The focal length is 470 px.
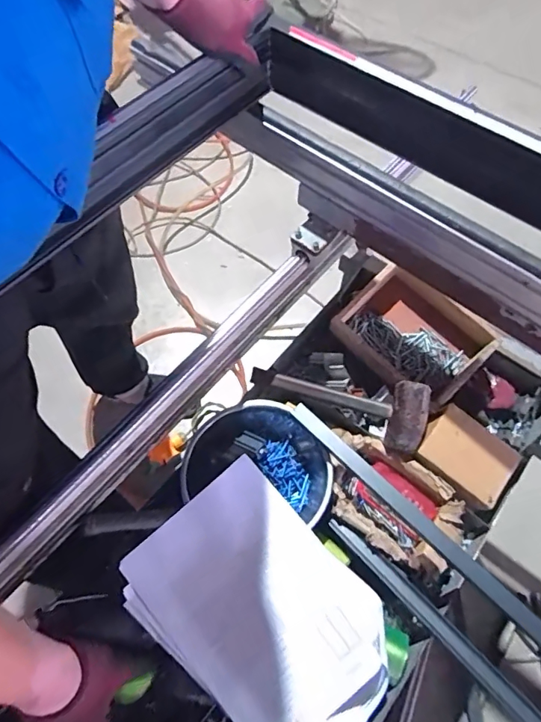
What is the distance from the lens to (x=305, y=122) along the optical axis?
2.145 feet

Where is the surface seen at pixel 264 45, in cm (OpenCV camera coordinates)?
(-0.8, -43.5, 65.0)

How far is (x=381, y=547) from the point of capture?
0.647m

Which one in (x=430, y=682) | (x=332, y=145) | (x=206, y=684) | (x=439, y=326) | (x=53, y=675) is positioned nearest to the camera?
(x=53, y=675)

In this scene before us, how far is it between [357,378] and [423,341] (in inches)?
5.11

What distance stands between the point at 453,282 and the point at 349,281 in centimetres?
29.4

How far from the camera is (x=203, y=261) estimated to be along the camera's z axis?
1.694 metres

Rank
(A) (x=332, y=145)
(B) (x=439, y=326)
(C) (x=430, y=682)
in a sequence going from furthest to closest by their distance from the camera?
1. (C) (x=430, y=682)
2. (B) (x=439, y=326)
3. (A) (x=332, y=145)

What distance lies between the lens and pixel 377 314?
32.46 inches

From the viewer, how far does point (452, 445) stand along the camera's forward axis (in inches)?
27.72

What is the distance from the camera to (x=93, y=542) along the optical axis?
0.711m

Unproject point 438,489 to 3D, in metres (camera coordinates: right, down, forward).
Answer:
(0.244, 0.187, 0.687)

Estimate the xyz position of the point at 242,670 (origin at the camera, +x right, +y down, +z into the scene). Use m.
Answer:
(-0.033, 0.365, 0.556)

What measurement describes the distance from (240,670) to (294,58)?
78.9 centimetres

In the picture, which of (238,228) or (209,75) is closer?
(209,75)

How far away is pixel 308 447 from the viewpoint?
0.757 meters

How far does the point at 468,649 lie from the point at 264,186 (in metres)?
1.686

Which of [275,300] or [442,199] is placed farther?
[275,300]

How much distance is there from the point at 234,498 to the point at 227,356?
192 mm

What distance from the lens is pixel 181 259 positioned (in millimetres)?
1688

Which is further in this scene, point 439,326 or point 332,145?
point 439,326

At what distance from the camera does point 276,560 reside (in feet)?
2.006

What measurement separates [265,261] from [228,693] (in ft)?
4.512
